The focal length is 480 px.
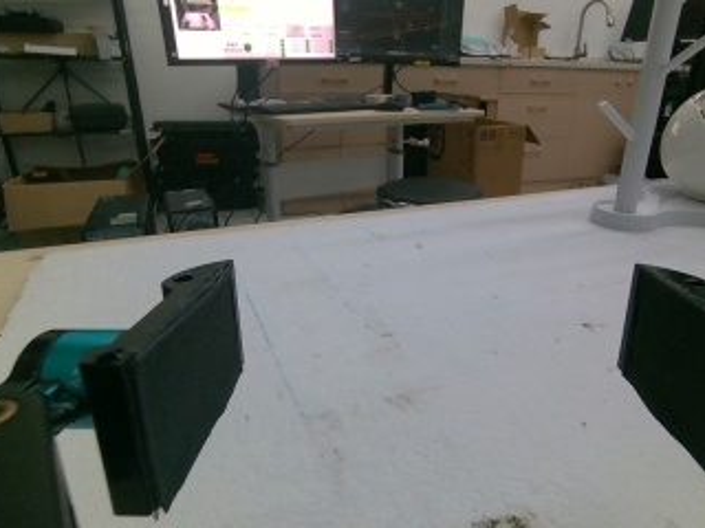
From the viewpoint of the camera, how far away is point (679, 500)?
0.151m

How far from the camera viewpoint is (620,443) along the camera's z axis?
0.177 meters

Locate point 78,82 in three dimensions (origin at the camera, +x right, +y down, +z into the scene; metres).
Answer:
(-1.296, -0.863, 2.323)

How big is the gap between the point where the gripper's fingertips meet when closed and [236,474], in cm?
10.3

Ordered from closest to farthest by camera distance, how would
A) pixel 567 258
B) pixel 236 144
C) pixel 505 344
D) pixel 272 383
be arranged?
1. pixel 272 383
2. pixel 505 344
3. pixel 567 258
4. pixel 236 144

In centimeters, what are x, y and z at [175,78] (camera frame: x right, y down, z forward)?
(-84.7, -89.4, 233.0)

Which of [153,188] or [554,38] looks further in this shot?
[554,38]

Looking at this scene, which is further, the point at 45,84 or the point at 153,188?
the point at 45,84

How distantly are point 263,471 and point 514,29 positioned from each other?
2.721 metres

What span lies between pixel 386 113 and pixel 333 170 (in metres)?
0.501

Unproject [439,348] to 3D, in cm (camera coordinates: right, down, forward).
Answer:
(4.6, 4.4, 24.8)

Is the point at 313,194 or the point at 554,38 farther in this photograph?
the point at 554,38

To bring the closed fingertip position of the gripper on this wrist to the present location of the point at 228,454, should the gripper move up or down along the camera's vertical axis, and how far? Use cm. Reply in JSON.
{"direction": "down", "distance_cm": 6.3}

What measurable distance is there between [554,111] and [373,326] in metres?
2.501

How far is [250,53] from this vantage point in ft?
4.426

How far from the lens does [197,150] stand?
1945 mm

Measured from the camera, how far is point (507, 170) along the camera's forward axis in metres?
2.089

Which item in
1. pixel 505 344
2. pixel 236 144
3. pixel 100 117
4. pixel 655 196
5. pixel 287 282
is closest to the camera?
pixel 505 344

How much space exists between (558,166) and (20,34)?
260.1 cm

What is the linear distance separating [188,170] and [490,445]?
78.06 inches

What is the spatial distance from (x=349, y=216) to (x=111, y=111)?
2174mm

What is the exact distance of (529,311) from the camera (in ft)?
0.956

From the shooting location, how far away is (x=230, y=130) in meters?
1.930

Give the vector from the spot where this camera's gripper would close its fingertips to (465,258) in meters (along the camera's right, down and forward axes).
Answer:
(0.075, -0.011, 0.272)

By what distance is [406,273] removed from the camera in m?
0.350

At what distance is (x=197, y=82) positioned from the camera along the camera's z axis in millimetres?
2362

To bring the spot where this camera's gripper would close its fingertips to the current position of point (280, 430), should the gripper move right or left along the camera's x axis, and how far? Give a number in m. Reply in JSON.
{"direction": "left", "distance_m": 0.045}
